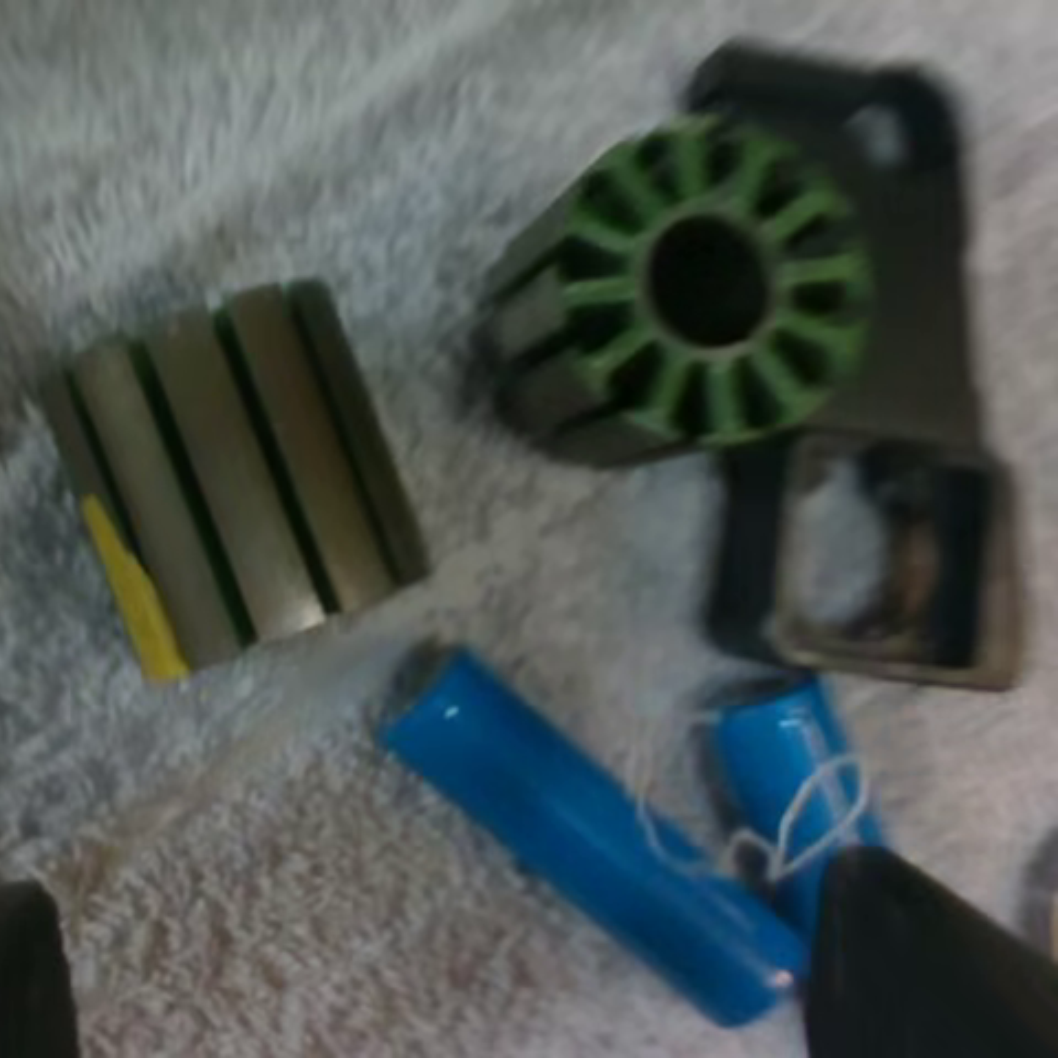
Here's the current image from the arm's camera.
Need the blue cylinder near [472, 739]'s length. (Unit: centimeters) 6.4
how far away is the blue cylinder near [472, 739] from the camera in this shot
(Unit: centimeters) 18.0
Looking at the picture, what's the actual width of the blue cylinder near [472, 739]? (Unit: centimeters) 1.6
